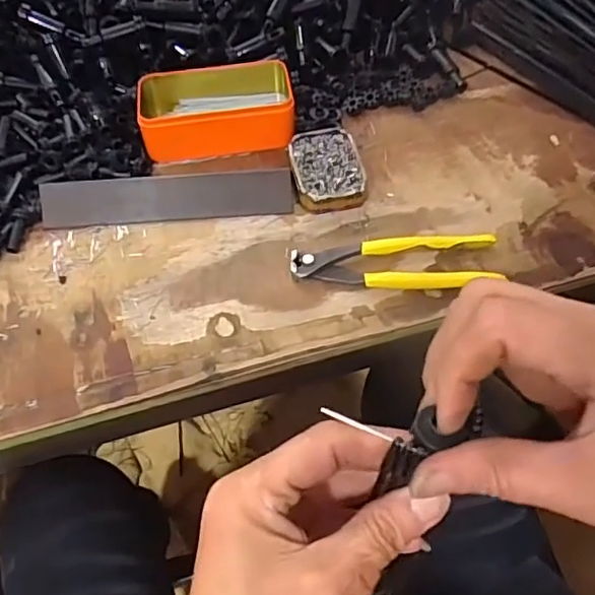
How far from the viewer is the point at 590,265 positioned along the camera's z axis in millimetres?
467

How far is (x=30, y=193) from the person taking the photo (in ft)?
1.722

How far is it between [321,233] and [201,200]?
110mm

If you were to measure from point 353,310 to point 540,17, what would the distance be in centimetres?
39.2

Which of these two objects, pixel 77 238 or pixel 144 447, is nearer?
pixel 77 238

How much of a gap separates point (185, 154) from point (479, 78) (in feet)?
1.034

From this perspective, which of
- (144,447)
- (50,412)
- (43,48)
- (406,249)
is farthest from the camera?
(144,447)

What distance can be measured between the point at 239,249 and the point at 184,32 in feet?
0.889

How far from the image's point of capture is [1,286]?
478 millimetres

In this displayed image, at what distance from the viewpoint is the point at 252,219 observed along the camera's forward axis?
1.694 ft

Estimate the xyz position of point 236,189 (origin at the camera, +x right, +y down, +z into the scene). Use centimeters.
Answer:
(-5.4, -9.5, 51.8)

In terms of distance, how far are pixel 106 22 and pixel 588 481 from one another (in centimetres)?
60.1

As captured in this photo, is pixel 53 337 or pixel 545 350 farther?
pixel 53 337

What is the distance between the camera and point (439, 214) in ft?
1.669

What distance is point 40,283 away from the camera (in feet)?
1.568

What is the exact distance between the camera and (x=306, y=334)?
44.4cm

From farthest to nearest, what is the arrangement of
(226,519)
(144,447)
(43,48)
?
(144,447) → (43,48) → (226,519)

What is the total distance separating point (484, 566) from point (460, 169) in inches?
12.98

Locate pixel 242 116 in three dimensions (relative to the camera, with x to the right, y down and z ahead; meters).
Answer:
(-0.051, -0.168, 0.545)

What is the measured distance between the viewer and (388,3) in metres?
0.639

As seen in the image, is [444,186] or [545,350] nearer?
[545,350]

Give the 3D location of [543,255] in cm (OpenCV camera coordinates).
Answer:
(19.9, -3.4, 47.6)

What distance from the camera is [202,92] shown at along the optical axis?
1.919ft
